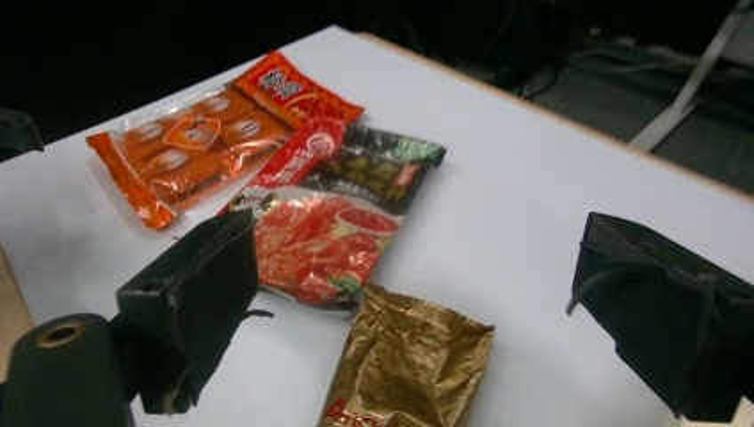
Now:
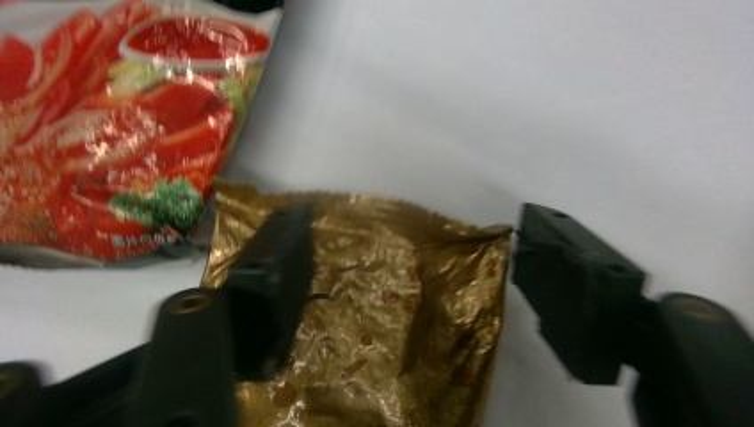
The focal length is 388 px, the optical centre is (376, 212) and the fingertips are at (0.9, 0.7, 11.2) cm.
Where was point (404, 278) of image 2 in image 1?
[443, 343]
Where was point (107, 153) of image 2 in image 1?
[327, 259]
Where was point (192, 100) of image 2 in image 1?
[364, 245]
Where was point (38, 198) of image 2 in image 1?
[291, 270]
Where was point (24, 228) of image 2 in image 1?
[283, 281]
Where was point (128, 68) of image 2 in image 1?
[339, 226]
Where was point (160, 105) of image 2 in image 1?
[351, 244]
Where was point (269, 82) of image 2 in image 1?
[391, 246]
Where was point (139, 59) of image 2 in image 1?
[344, 223]
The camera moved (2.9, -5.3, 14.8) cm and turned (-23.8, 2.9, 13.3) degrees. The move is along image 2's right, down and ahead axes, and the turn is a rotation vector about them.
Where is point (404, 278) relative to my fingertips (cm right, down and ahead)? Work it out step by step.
In image 1: (443, 343)
Lens distortion: small
Without the rotation = (443, 343) rotated by (23.8, -2.9, -13.3) degrees = (429, 162)
Parallax in y = 162 - 278 = -116 px
Pixels from centre = 162 - 212 = -50 px
Depth = (focal length · move down - pixels from centre · move ahead) / parallax = (388 · (-5.3) - (-50) · 14.8) / (-116) = (-2056.4 - (-740)) / (-116) = -1316.4 / (-116) = 11.3 cm
Right of the camera = (x - centre x) · depth / focal length = (404 - 376) · 11.3 / 388 = 0.8 cm
Down from the camera = (y - centre y) · depth / focal length = (278 - 212) · 11.3 / 388 = 1.9 cm
Offset = (right, down, depth) - fingertips = (0.8, 1.9, 11.3) - (0.9, 0.7, 11.2) = (-0.1, 1.2, 0.1) cm
Would closing now pinch that exact spot? maybe
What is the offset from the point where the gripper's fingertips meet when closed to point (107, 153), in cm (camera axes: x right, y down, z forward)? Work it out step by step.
In image 1: (327, 259)
Lens distortion: small
Without the rotation = (327, 259) rotated by (23.8, -2.9, -13.3) degrees = (298, 109)
Parallax in x = 298 - 107 = 191 px
Pixels from centre = 298 - 376 = -78 px
Depth = (focal length · move right - pixels from centre · move ahead) / parallax = (388 · 2.9 - (-78) · 14.8) / 191 = (1125.2 - (-1154.4)) / 191 = 2279.6 / 191 = 11.9 cm
Right of the camera = (x - centre x) · depth / focal length = (107 - 376) · 11.9 / 388 = -8.3 cm
Down from the camera = (y - centre y) · depth / focal length = (153 - 212) · 11.9 / 388 = -1.8 cm
Offset = (right, down, depth) - fingertips = (-8.3, -1.8, 11.9) - (0.9, 0.7, 11.2) = (-9.2, -2.5, 0.7) cm
Would closing now pinch that exact spot? no
